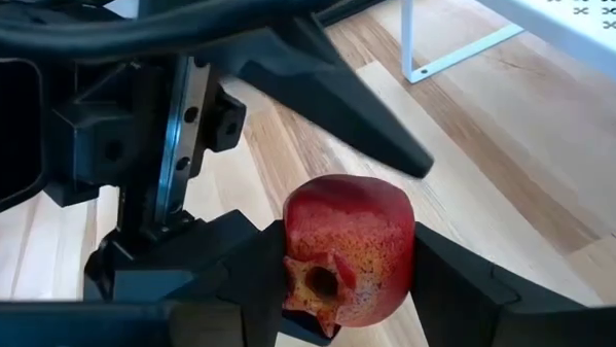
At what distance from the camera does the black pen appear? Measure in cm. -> I can't find the black pen in this picture.
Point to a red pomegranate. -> column 348, row 261
